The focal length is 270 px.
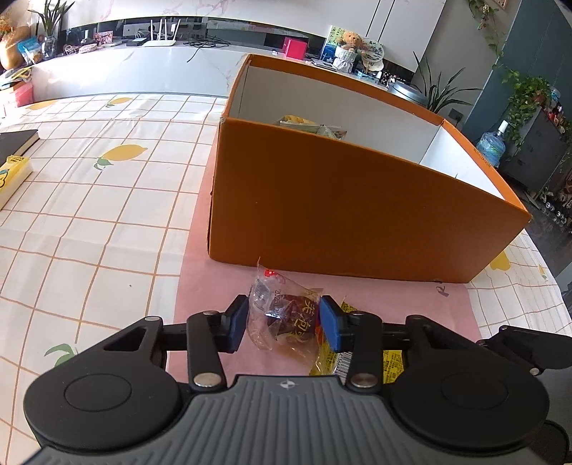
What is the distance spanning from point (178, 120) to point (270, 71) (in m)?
0.147

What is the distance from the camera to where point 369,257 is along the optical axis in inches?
8.07

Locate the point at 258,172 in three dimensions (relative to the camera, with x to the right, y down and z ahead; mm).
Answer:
(-16, -36, 143)

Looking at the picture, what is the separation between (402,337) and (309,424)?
0.057m

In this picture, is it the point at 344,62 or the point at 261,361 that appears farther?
the point at 344,62

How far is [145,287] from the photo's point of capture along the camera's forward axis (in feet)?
0.563

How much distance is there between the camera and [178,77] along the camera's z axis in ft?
4.183

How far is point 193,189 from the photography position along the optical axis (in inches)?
9.83

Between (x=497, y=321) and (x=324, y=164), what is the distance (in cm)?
28.8

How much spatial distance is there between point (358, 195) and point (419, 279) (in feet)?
0.453

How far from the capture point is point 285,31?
138.4 cm

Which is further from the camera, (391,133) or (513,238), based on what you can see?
(391,133)

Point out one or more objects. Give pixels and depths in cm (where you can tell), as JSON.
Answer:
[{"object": "pink mat", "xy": [393, 304], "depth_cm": 21.7}, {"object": "clear-wrapped brown snack", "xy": [291, 320]}, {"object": "orange box", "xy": [358, 211], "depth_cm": 16.7}, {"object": "lemon-print checked cloth", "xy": [89, 200], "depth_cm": 20.5}, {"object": "yellow box", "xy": [11, 175]}, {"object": "black book", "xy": [14, 141]}]

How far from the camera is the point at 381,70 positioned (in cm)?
157.0

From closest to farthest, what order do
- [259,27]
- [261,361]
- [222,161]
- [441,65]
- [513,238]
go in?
[222,161]
[261,361]
[513,238]
[259,27]
[441,65]

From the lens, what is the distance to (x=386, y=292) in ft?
0.731

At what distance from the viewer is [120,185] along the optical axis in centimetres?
22.7

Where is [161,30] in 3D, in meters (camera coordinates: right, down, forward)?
(-0.790, -1.306, 1.140)
